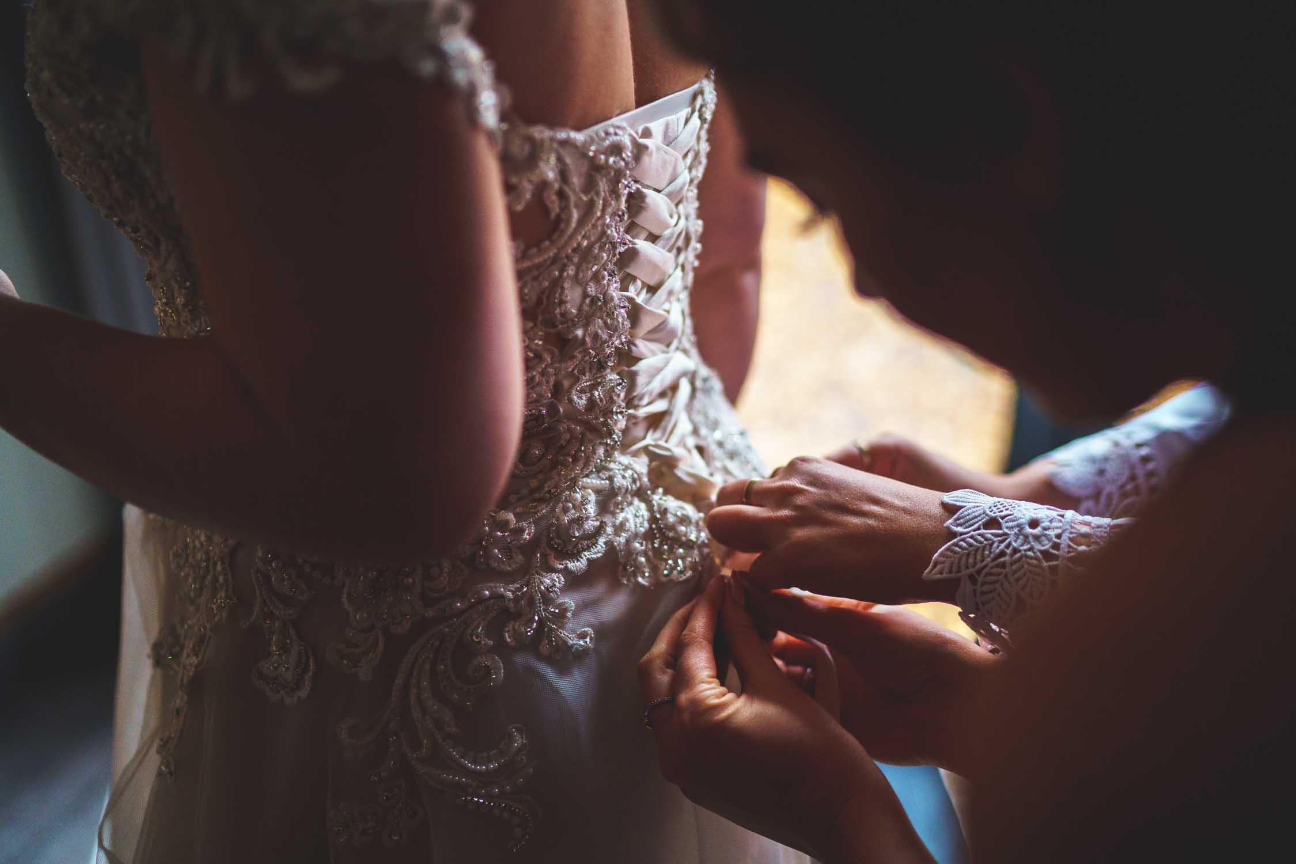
Looking through the camera, the lace cuff at pixel (1011, 554) is about 57cm away.
Depth comparison of the spot at (328, 29) and the spot at (245, 403): the farther is the spot at (245, 403).
The camera is separated from the spot at (687, 567) by 60cm.
Relative to the camera, the spot at (429, 598) sits at a depth of 54cm.
A string stretched from the lace cuff at pixel (1011, 554) to the spot at (429, 598) would measure 30cm.
